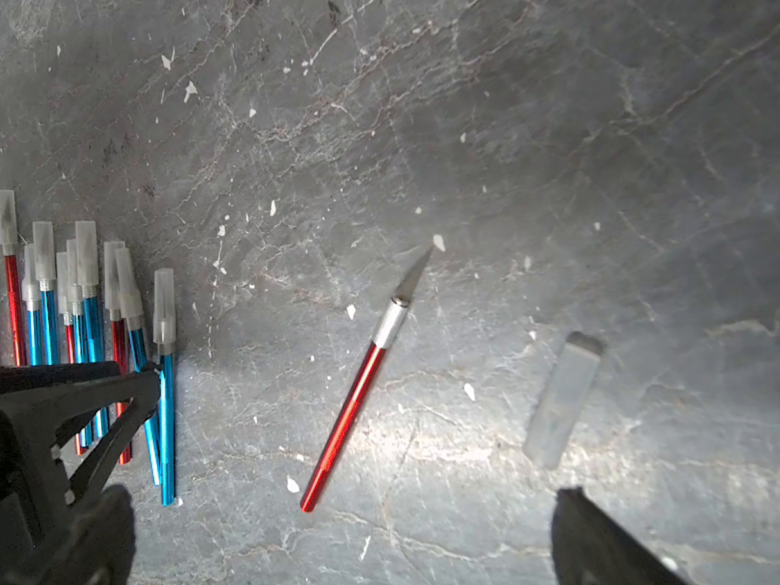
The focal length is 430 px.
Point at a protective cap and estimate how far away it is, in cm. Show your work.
Position in the image: (163, 278)
Edge pixels: (164, 268), (164, 353)
Span in pixels = 353 − 268 = 85 px
Physical span ≈ 4.8 cm
Depth = focal length × physical span ÷ span in pixels = 430 × 4.8 ÷ 85 = 24.3 cm
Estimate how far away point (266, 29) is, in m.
0.204
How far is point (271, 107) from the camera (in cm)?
20.8
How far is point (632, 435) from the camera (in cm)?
14.7
